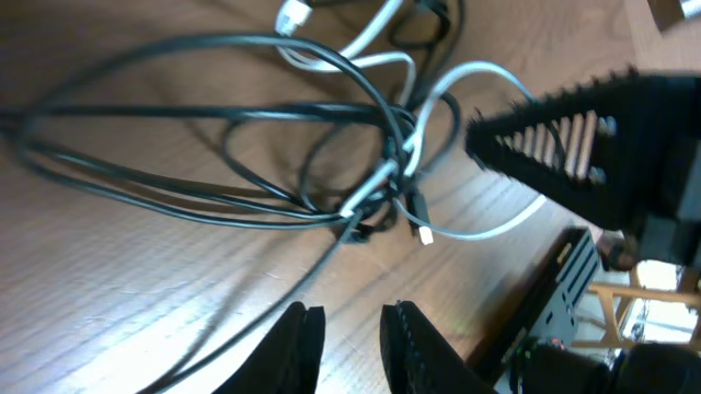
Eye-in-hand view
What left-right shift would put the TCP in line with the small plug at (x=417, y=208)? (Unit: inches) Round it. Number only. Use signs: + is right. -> +2
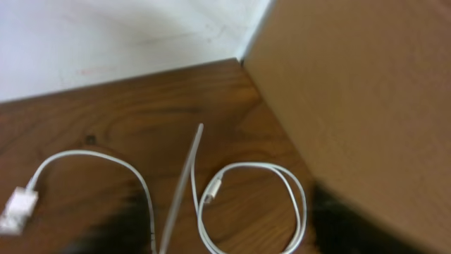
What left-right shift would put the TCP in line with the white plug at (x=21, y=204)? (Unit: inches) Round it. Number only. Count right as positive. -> -6
